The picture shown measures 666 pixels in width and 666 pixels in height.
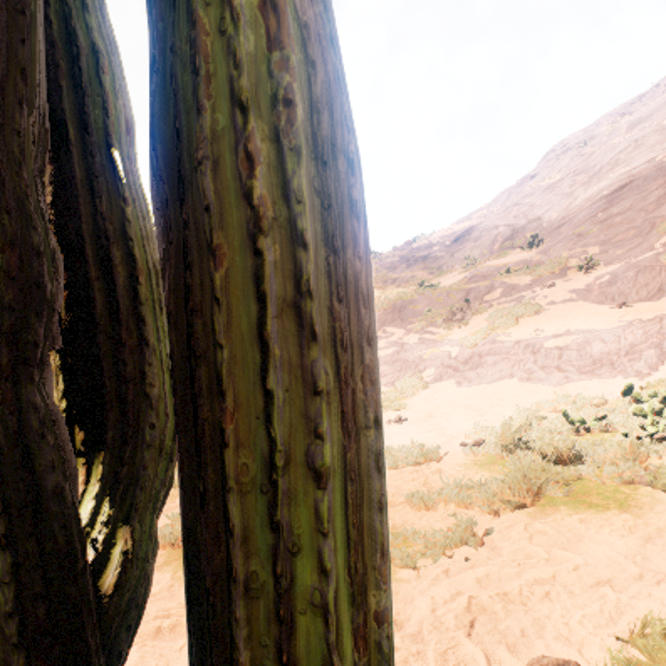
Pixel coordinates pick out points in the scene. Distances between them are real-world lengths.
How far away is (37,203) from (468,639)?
8.75ft

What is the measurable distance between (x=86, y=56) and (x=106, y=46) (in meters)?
0.10

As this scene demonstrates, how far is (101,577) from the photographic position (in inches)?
49.8

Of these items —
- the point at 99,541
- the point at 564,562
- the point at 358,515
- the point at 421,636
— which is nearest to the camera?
the point at 358,515

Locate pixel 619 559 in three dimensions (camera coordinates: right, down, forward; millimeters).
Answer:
(1849, 1479, 3435)

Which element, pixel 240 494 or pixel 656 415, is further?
pixel 656 415

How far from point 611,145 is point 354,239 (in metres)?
35.0

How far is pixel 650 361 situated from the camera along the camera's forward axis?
11.2 meters

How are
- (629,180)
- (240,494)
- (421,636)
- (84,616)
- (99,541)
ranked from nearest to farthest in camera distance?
(240,494) < (84,616) < (99,541) < (421,636) < (629,180)

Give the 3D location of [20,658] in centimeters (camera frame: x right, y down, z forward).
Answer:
(-57, 59, 88)

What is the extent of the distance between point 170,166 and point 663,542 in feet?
13.4

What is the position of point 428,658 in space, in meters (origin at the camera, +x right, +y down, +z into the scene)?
(0.47, 1.60, 2.49)

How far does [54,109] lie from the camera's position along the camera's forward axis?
5.41 feet

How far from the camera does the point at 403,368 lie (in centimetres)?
1676

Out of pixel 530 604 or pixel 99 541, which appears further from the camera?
pixel 530 604

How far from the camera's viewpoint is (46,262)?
42.7 inches

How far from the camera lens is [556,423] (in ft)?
27.3

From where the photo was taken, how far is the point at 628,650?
2.42m

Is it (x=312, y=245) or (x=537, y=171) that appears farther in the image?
(x=537, y=171)

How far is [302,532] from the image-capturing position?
2.68 ft

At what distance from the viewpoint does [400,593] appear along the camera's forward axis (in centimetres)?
322

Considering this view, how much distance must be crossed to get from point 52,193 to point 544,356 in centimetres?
1276

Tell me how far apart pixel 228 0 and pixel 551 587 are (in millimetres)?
3295
